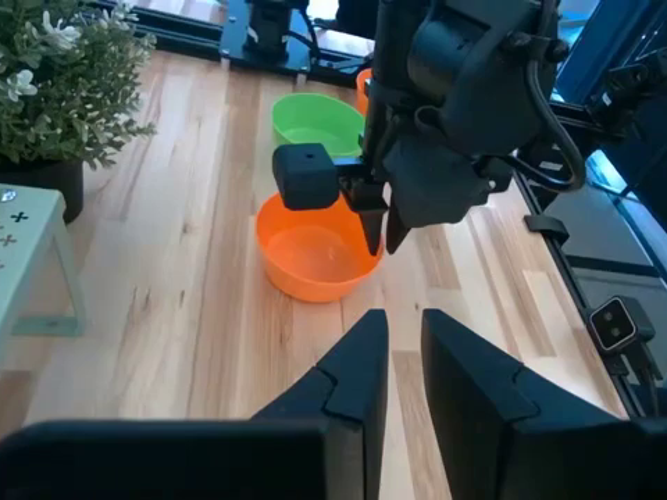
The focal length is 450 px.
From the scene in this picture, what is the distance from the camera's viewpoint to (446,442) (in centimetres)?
8.3

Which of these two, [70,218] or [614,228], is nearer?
[70,218]

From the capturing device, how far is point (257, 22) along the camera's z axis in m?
0.616

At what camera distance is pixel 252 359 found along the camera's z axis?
364mm

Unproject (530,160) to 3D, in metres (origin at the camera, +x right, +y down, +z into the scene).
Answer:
(0.361, -0.165, 0.801)

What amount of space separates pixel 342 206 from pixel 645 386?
343 millimetres

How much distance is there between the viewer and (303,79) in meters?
0.659

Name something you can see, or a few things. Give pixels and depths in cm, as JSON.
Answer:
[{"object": "plain red-orange round mini bowl", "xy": [316, 256], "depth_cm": 44.7}]

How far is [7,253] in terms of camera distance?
0.226m

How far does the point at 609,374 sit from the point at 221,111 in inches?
20.94

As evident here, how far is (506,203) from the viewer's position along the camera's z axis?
1.929 ft

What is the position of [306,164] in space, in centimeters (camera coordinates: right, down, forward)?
(-1.9, -6.1, 32.4)

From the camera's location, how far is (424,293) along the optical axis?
1.476 ft

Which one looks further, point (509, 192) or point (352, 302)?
point (509, 192)

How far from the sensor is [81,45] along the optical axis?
29.3 cm

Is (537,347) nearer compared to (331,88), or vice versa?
(537,347)

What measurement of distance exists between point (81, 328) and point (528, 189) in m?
0.560

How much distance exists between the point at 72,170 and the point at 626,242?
240.9 cm
